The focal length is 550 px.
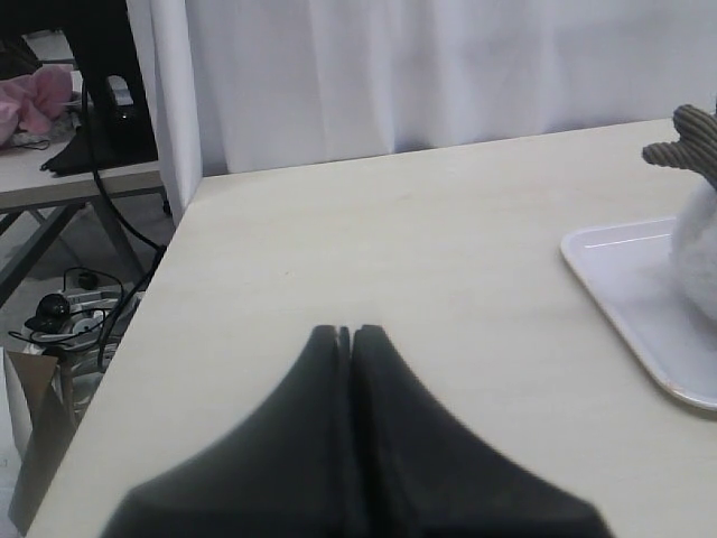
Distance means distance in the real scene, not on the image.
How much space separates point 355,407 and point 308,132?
0.609 m

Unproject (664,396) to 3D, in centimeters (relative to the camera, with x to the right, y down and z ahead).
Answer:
(18.9, 9.3, 34.2)

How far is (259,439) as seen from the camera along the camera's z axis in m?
0.070

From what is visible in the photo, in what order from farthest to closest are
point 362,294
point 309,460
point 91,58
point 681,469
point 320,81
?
1. point 91,58
2. point 320,81
3. point 362,294
4. point 681,469
5. point 309,460

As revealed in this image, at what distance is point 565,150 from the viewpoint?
25.28 inches

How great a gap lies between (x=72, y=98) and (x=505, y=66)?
782 millimetres

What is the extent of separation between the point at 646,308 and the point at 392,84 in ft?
1.266

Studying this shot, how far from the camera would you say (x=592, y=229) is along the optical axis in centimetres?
48.7

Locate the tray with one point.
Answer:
[627, 280]

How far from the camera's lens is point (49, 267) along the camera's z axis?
1.908m

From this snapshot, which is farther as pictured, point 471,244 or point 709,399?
point 471,244

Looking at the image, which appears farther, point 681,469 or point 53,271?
point 53,271

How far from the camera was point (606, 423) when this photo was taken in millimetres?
332

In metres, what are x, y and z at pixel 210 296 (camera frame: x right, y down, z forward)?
(-0.131, 0.047, 0.494)

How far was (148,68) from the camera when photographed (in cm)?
62.9

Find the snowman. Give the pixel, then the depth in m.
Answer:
(700, 241), 0.344 m

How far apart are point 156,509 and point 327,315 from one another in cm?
40.0

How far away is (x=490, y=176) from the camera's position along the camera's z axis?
0.614 metres

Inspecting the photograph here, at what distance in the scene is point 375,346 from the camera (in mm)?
105
